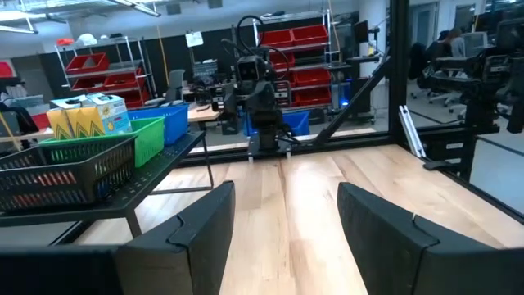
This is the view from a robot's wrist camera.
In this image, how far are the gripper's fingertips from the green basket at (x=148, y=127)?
0.365 metres.
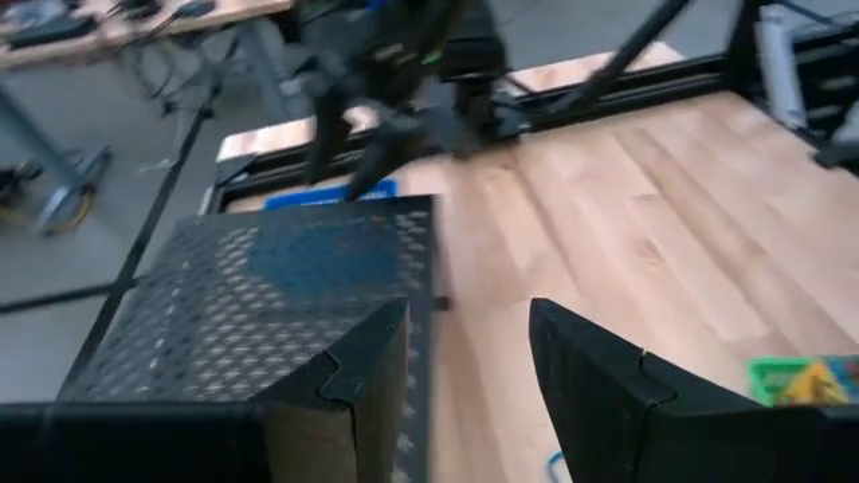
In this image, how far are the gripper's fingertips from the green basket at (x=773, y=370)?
0.285 metres.
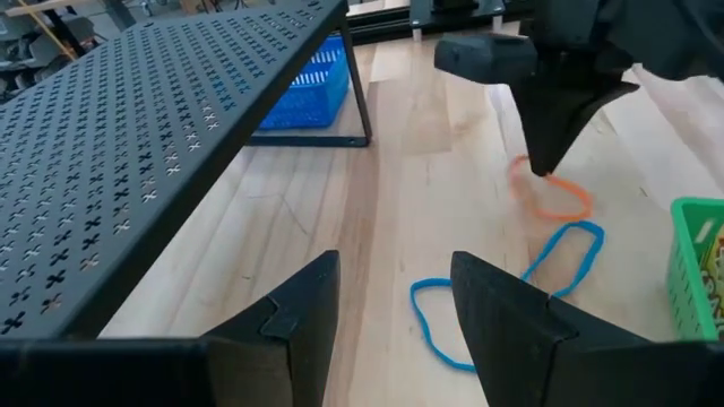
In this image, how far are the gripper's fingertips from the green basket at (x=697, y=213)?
0.176 metres.
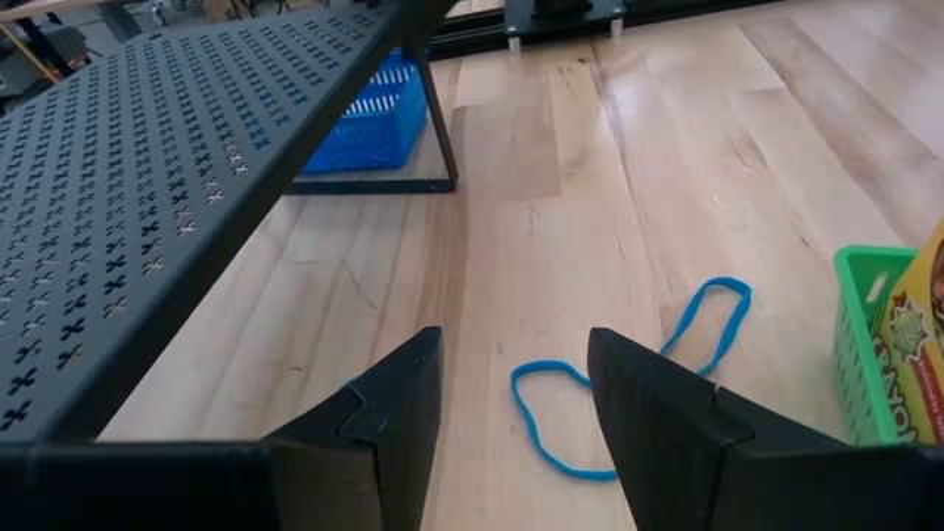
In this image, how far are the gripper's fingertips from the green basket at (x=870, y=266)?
0.170 metres.
